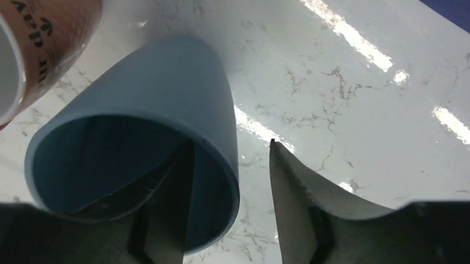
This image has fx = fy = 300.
**Asked which side of the light blue mug seen at (165, 96) the salmon-pink mug seen at (44, 9) is on, which answer would be a lie, right or left?**
right

**Suppose a toss meant for the light blue mug seen at (165, 96) hit the salmon-pink mug seen at (44, 9) instead. Did it go wide to the left or right of the target, as seen by the camera?**
left

